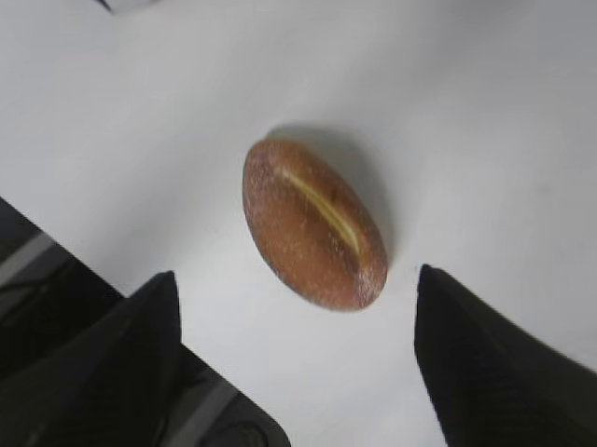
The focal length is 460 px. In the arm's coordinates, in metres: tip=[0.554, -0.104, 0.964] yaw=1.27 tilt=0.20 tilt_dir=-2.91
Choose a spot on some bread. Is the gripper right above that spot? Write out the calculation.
Bread: pixel (314, 224)
Where the gripper would land: (315, 197)
Offset right in the image: about 0.000 m
Offset up in the image: about -0.014 m
Image right, in the arm's axes = (cos(yaw), sin(yaw)) = (cos(1.27), sin(1.27)) = (0.296, 0.955)
Image up, in the arm's axes = (-sin(yaw), cos(yaw)) = (-0.955, 0.296)
Move = offset right * image right + offset up * image up = 0.000 * (0.296, 0.955) + (-0.014) * (-0.955, 0.296) = (0.013, -0.004) m
Goal = tip + move = (0.554, -0.104) + (0.013, -0.004) = (0.567, -0.108) m
Length of the move = sqrt(0.013^2 + (-0.004)^2) = 0.014 m
Lined up (within 0.02 m)? 0.014 < 0.02, so yes
